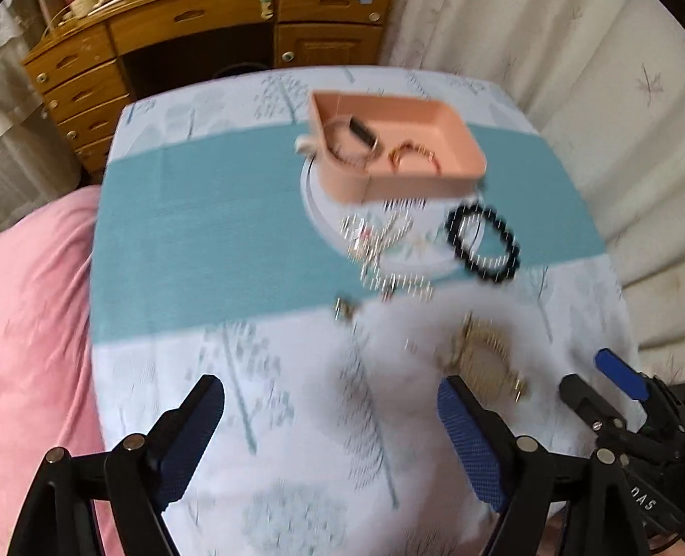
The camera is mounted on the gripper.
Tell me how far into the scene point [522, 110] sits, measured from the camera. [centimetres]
48.1 centimetres, roughly.
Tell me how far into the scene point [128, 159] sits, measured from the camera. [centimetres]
28.8 centimetres, roughly.
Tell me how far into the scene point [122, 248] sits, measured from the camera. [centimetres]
24.8 centimetres, roughly.
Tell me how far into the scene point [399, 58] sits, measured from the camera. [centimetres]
75.0 centimetres, roughly.
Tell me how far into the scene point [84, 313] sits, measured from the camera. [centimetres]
35.7 centimetres, roughly.
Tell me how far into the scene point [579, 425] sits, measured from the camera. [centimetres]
24.4 centimetres, roughly.
